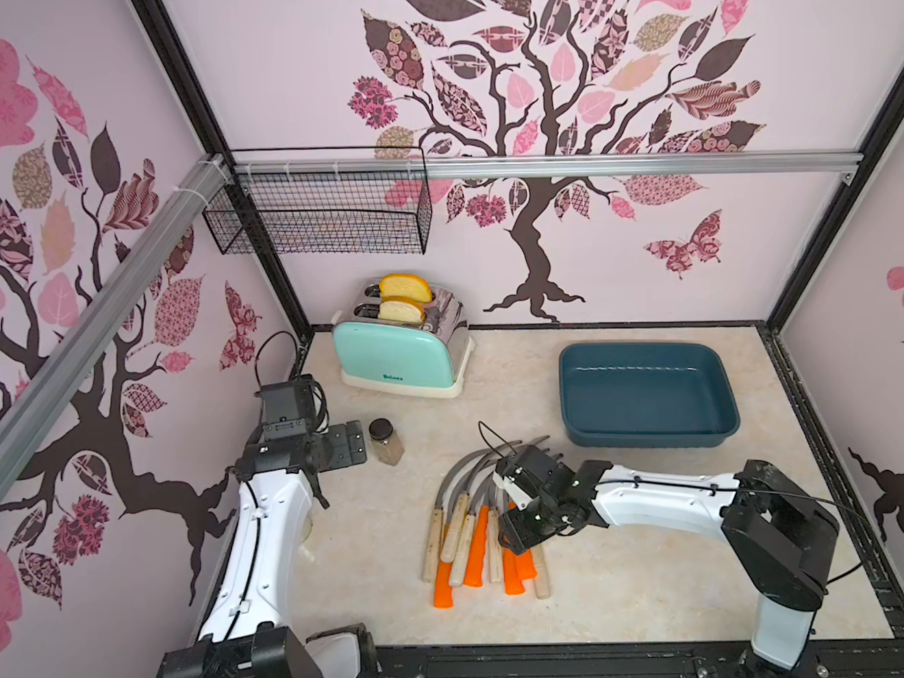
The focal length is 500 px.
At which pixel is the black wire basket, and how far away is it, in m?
(256, 214), 0.994 m
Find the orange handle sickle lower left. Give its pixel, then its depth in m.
(444, 586), 0.831 m
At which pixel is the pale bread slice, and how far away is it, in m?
(392, 309), 0.996 m
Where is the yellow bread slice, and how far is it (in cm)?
(407, 286), 102.7 cm
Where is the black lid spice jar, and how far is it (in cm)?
(390, 450), 95.7 cm
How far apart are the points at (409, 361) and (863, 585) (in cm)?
91.2
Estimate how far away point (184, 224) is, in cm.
79.4
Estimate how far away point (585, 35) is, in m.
0.796
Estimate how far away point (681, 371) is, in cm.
114.8
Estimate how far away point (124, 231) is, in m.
0.717
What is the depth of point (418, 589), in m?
0.846
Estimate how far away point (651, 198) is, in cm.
103.4
